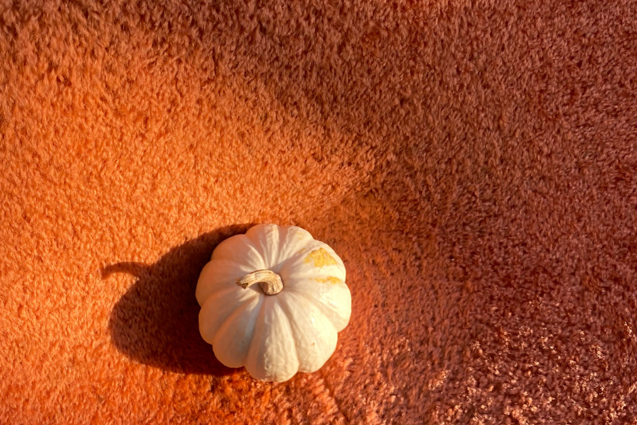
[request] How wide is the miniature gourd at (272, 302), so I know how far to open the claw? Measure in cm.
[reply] That'd be about 7.8 cm.
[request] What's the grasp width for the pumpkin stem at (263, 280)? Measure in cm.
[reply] Probably around 1.0 cm.
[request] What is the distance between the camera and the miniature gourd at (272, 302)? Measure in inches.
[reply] 15.1 in or so.
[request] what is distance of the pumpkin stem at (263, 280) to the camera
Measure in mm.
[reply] The depth is 376 mm.
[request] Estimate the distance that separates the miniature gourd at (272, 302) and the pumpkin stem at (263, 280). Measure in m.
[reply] Approximately 0.014 m.
